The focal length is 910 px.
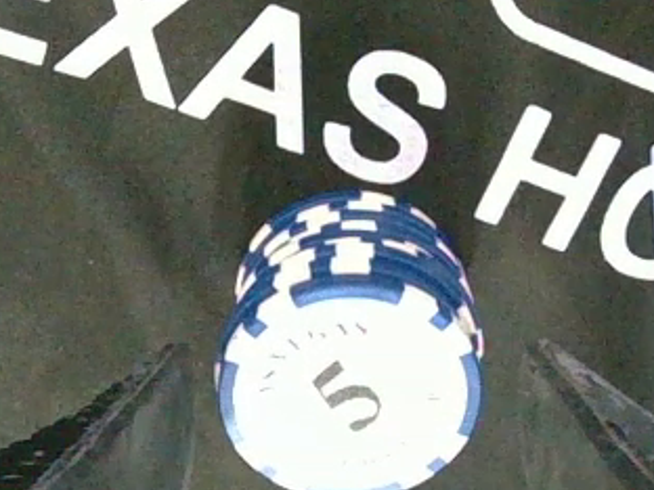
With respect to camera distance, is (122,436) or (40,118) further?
(40,118)

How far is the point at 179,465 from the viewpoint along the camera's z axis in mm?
139

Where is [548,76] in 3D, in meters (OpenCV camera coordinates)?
(0.036, -0.027, 0.144)

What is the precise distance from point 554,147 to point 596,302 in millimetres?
32

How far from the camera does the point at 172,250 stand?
0.518 ft

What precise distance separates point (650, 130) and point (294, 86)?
5.9cm

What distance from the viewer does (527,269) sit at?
160 millimetres

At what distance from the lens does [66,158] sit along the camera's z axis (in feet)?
0.49

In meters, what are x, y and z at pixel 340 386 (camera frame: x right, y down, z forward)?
(0.002, 0.021, 0.136)

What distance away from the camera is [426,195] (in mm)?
153

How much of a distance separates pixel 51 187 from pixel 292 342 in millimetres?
52

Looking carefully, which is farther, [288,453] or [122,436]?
[288,453]

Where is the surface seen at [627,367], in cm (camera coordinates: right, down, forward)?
(5.8, 2.3, 17.0)

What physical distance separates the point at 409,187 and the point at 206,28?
42mm

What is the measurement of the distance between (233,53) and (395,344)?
0.05 metres

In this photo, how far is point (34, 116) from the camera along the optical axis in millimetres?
147

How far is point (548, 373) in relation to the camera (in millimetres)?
126

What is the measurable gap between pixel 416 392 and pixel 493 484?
0.187 feet

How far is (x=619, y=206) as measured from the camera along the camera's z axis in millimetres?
154

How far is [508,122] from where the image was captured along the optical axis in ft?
0.48
